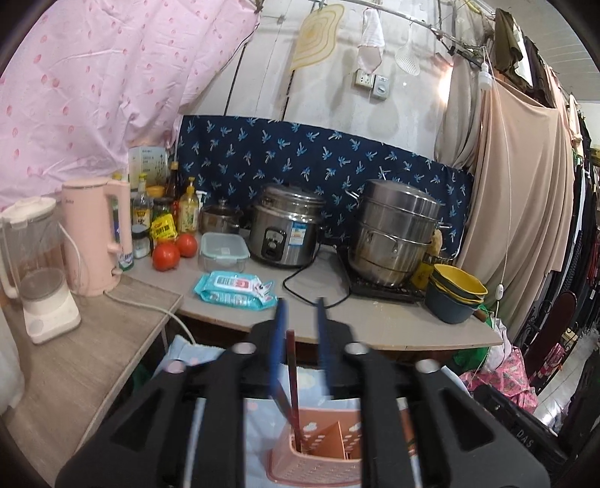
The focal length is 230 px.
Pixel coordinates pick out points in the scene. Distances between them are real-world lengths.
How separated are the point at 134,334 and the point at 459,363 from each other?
3.640 ft

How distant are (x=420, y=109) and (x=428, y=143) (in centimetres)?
19.1

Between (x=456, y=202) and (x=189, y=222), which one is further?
(x=456, y=202)

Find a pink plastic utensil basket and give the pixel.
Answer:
(318,461)

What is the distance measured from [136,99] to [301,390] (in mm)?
976

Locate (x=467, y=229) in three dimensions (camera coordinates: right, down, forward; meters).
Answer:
(0.808, -0.068, 0.909)

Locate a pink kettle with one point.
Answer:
[98, 240]

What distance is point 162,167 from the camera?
84.7 cm

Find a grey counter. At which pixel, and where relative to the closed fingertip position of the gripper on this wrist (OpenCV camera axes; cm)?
(375, 319), offset (21.0, 17.8, 47.3)

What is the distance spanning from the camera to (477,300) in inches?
22.73

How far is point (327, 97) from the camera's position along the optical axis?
933mm

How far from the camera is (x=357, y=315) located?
61.2cm

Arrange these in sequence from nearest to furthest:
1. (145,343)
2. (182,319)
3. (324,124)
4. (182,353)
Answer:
1. (145,343)
2. (182,353)
3. (182,319)
4. (324,124)

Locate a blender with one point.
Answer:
[35,270]

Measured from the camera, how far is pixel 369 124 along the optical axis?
977 mm

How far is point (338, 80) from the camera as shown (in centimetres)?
90.3

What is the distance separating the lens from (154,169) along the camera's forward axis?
79.1 cm

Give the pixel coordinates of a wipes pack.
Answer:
(234, 287)

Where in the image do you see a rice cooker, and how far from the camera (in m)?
(285, 233), 0.719 m

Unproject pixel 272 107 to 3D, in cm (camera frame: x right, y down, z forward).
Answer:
(-13.2, -63.9, 94.7)

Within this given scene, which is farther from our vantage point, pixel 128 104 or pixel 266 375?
pixel 128 104

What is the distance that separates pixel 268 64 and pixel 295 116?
32.3 centimetres

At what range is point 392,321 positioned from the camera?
604mm
